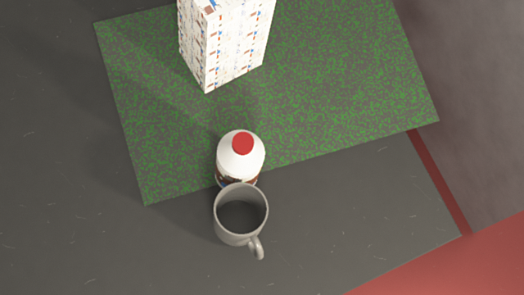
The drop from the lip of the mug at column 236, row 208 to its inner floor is 9.6 cm.
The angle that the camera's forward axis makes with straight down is 17 deg.
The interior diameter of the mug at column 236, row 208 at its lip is 7.1 cm.
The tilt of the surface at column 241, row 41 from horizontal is 90 deg.
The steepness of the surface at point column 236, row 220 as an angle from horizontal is 0 deg.
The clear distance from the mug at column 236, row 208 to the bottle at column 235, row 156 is 0.6 cm.
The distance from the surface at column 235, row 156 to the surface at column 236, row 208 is 14.5 cm.
